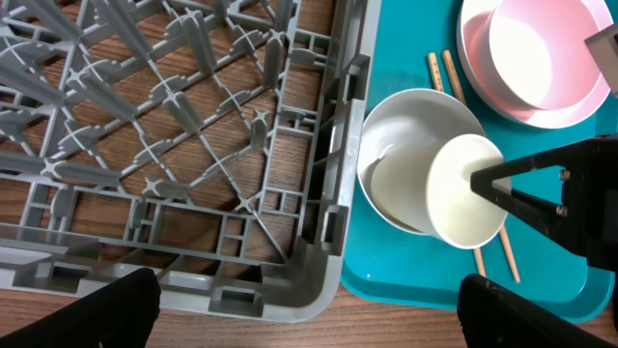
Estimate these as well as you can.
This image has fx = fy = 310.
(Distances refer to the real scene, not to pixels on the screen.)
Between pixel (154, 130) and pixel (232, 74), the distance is 8.2 centimetres.
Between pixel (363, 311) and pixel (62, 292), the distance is 22.5 centimetres.
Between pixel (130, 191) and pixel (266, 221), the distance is 11.2 centimetres.
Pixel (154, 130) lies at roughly 26.3 centimetres from the camera.
